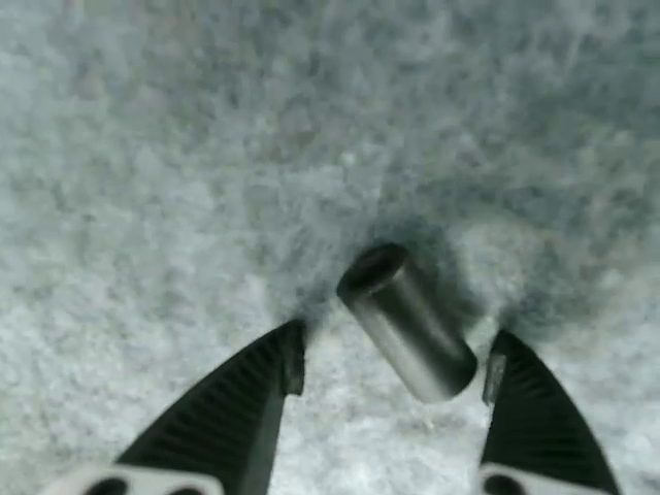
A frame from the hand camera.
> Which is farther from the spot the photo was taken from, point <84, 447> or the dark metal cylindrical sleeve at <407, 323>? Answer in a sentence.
Comparing the dark metal cylindrical sleeve at <407, 323> and point <84, 447>, the more distant object is point <84, 447>.
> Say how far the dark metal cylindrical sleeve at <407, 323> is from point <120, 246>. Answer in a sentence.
The Euclidean distance from the dark metal cylindrical sleeve at <407, 323> to point <120, 246> measures 2.6 in.
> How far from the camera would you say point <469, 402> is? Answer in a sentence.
Point <469, 402> is at a depth of 4.7 in.
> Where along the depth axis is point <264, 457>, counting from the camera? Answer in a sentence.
The camera sees point <264, 457> at a depth of 3.7 in.
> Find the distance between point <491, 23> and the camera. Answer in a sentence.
Point <491, 23> is at a depth of 3.1 in.
